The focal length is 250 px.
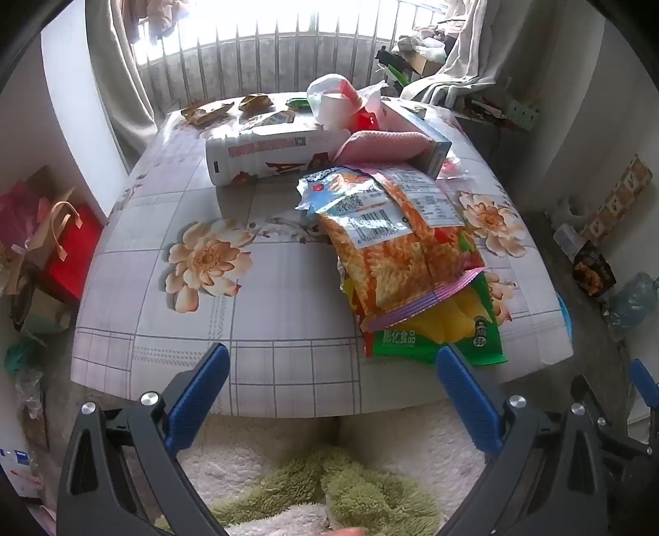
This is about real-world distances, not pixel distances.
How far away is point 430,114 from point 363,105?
322 millimetres

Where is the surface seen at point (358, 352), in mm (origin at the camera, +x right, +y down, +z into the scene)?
(23, 60, 201)

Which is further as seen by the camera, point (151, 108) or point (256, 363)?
point (151, 108)

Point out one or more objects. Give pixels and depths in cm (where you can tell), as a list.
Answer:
- orange snack bag (396,248): 17.9 cm
- flower-patterned table (288,289): 22.8 cm
- blue-grey box (435,147): 26.7 cm
- white carton (268,157): 27.3 cm
- barred window (288,50)
- green chip bag (461,330): 18.4 cm

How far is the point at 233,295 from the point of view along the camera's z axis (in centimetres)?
22.1

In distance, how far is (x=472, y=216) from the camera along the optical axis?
299mm

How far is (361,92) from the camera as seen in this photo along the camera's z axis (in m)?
0.351

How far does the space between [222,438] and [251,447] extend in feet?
0.089

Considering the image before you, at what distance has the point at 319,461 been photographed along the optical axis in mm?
185

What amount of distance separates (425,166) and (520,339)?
0.238 meters

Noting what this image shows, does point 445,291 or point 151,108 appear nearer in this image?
point 445,291

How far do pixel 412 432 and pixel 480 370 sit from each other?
83mm

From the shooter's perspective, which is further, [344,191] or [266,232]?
[266,232]

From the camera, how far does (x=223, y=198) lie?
0.953 ft

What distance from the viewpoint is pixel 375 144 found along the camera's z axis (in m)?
0.254

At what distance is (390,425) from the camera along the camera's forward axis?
7.44 inches

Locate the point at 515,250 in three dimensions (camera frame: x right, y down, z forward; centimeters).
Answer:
(24.8, -3.7, 27.3)

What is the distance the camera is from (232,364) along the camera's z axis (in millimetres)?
189
